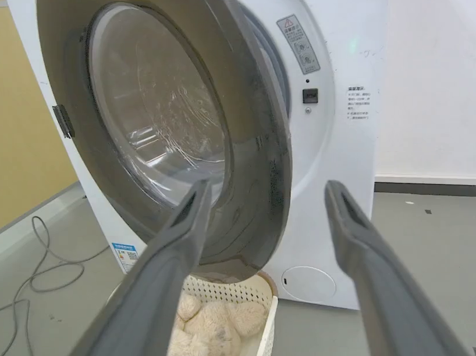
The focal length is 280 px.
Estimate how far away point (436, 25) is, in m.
0.728
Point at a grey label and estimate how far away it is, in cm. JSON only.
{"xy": [290, 26], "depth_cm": 38.6}
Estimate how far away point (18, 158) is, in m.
0.970
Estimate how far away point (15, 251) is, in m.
0.957
